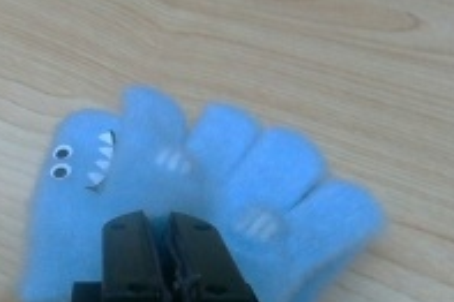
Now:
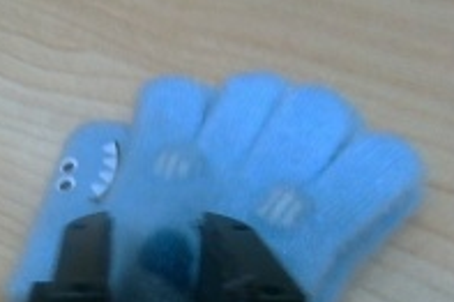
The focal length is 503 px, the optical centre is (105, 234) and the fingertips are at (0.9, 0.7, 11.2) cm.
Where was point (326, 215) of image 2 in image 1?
[298, 239]
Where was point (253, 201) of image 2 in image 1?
[234, 217]
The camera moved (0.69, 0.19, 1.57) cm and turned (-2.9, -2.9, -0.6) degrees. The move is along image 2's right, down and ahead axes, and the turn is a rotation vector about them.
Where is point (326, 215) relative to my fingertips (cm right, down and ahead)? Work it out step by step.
Match in image 1: (298, 239)
Lens distortion: small
With the camera's turn undone = (298, 239) rotated by (2.9, 2.9, 0.6) degrees = (328, 216)
Disparity in x = 328 - 326 = 2 px, too small to triangulate
Depth: about 12.1 cm
Right of the camera = (x - centre x) * depth / focal length = (326 - 105) * 12.1 / 503 = 5.3 cm
Down from the camera = (y - centre y) * depth / focal length = (215 - 234) * 12.1 / 503 = -0.5 cm
Offset = (right, down, depth) - fingertips = (5.3, -0.5, 12.1) - (0.9, 0.7, 11.2) = (4.4, -1.2, 0.9) cm
Between the fingers? maybe
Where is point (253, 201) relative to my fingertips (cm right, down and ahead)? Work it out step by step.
Match in image 1: (234, 217)
Lens distortion: small
With the camera's turn undone = (234, 217) rotated by (2.9, 2.9, 0.6) degrees = (262, 193)
Disparity in x = 262 - 253 = 9 px, too small to triangulate
Depth: about 10.9 cm
Right of the camera = (x - centre x) * depth / focal length = (253 - 105) * 10.9 / 503 = 3.2 cm
Down from the camera = (y - centre y) * depth / focal length = (201 - 234) * 10.9 / 503 = -0.7 cm
Offset = (right, down, depth) - fingertips = (3.2, -0.7, 10.9) - (0.9, 0.7, 11.2) = (2.3, -1.4, -0.3) cm
Between the fingers? maybe
